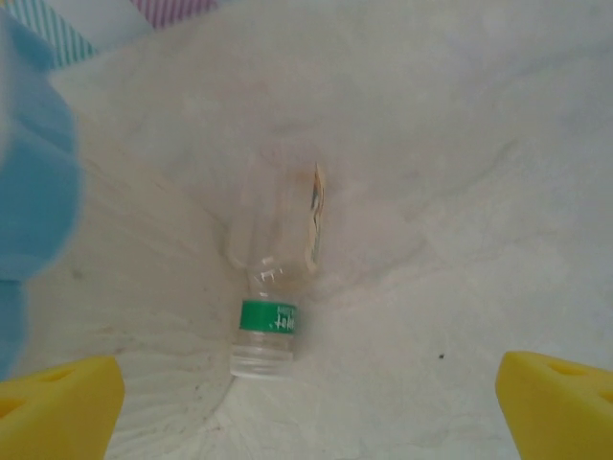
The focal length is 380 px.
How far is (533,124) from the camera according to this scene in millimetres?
264

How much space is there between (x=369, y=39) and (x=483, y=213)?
0.615ft

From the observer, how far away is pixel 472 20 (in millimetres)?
305

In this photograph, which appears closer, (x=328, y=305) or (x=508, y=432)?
(x=508, y=432)

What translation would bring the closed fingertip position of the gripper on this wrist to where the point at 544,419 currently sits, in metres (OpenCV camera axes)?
(0.048, 0.004, -0.016)

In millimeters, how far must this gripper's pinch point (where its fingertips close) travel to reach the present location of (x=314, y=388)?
183

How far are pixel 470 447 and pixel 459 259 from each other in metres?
0.11

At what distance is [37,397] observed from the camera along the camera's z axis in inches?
2.71

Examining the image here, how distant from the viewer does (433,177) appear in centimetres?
27.7

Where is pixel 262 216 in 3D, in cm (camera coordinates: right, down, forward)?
(-3.1, -1.2, 30.4)

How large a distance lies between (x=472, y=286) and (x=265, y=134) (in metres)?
0.21

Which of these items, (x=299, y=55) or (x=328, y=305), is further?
(x=299, y=55)

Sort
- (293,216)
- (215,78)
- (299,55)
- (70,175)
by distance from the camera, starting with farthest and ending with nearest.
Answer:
(215,78), (299,55), (293,216), (70,175)

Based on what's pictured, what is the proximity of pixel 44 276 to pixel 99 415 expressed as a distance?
8.4 cm

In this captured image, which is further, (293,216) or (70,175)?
(293,216)

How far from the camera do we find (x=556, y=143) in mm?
255

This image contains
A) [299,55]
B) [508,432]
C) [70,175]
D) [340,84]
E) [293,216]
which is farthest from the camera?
[299,55]

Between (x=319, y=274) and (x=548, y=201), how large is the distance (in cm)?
16.2

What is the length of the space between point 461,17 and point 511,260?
0.680ft

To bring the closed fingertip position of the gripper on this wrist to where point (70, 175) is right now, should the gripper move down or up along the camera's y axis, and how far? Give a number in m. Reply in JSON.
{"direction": "up", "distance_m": 0.056}

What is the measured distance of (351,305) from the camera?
0.882 ft

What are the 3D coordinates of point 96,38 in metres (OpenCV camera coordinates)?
(-0.254, -0.237, 0.460)

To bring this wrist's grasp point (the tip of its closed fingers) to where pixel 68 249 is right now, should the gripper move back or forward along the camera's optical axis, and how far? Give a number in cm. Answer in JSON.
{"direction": "forward", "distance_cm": 6.1}

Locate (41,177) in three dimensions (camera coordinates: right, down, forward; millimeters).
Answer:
(-91, -19, 130)

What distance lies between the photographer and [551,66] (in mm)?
272

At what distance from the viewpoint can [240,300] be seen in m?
0.28

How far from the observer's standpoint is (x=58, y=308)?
0.15 metres
